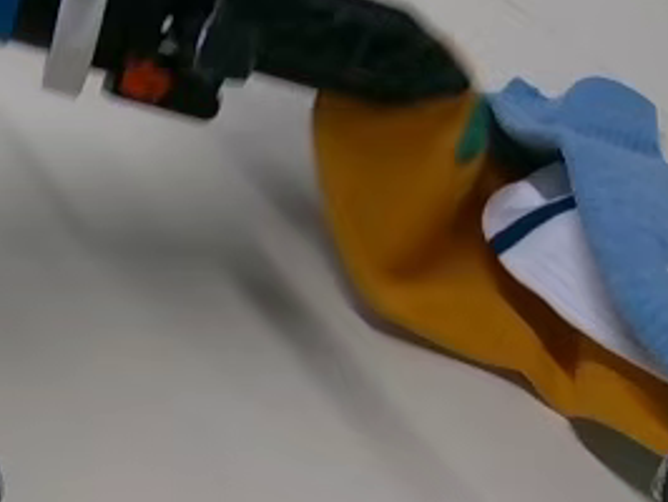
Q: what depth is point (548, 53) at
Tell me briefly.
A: Point (548, 53) sits 41.0 cm from the camera.
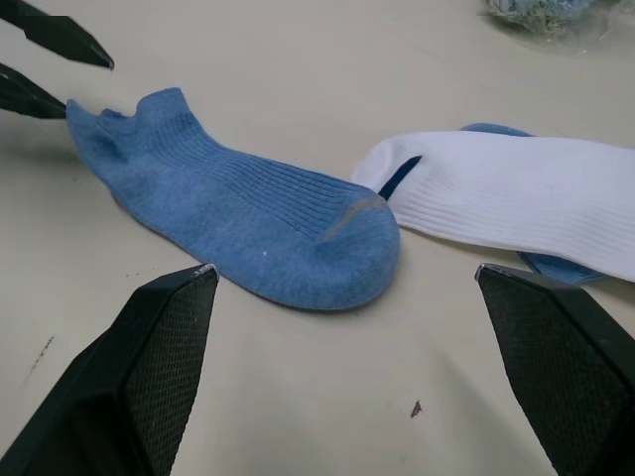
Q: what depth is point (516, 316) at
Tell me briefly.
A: Point (516, 316) sits 8.4 cm from the camera.
